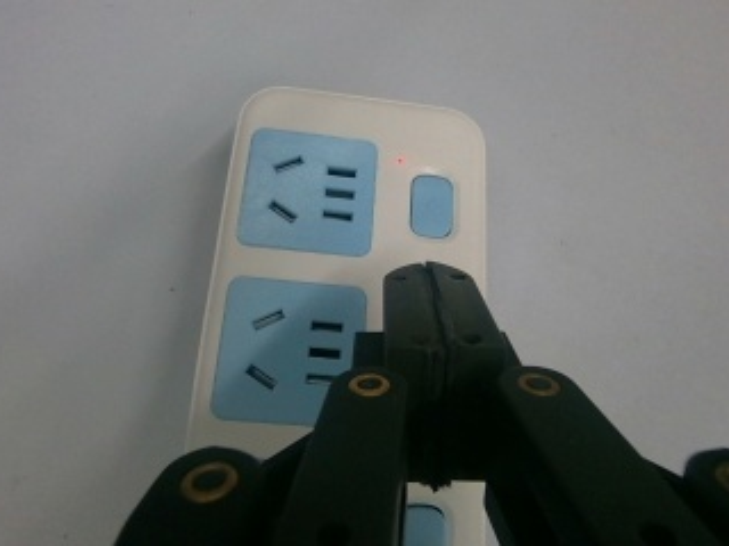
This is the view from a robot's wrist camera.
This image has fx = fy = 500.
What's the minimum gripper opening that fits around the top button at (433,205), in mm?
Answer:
I'd estimate 12 mm.
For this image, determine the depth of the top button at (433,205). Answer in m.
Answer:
0.14 m.
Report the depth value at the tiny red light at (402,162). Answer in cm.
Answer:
The tiny red light at (402,162) sits about 14 cm away.
